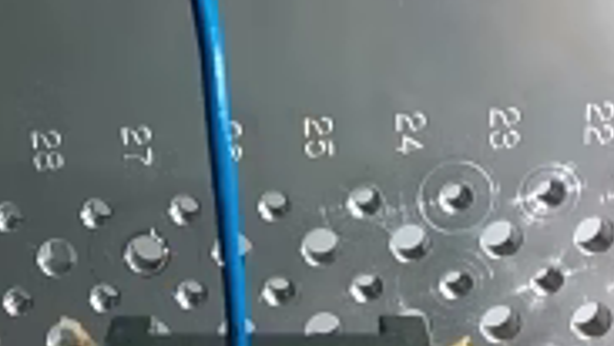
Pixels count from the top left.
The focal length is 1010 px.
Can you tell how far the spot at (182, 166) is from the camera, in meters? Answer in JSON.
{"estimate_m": 0.222}

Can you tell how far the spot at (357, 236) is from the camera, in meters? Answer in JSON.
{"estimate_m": 0.227}

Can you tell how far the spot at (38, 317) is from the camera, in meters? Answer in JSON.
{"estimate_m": 0.229}

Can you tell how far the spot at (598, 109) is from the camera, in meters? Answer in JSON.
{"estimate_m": 0.222}

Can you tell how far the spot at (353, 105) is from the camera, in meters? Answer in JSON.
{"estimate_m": 0.221}

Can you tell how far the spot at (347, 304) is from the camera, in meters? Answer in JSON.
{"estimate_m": 0.230}

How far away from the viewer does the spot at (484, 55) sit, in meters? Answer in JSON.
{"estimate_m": 0.219}

